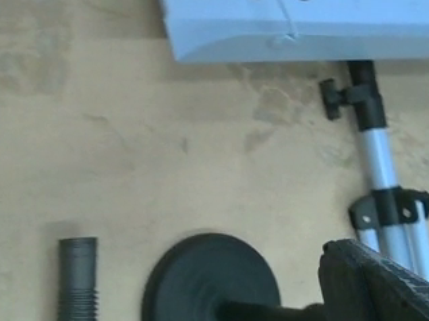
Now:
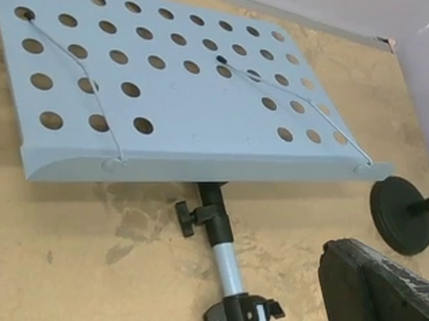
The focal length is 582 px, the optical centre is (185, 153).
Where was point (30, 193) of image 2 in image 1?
[160, 70]
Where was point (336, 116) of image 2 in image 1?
out of view
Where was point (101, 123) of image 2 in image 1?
out of view
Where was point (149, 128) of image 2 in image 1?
out of view
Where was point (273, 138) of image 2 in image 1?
out of view
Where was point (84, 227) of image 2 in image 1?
[220, 109]
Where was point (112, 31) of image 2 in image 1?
out of view
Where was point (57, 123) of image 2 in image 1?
out of view
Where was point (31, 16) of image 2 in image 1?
out of view
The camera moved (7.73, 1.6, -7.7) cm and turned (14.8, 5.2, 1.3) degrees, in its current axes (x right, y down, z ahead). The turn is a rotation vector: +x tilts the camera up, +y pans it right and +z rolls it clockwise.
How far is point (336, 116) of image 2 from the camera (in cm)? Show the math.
Same point in image 1: out of view, so can't triangulate
Depth by eye ~ 69.1 cm
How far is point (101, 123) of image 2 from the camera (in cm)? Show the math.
Same point in image 1: out of view, so can't triangulate
Depth by eye ~ 50.1 cm
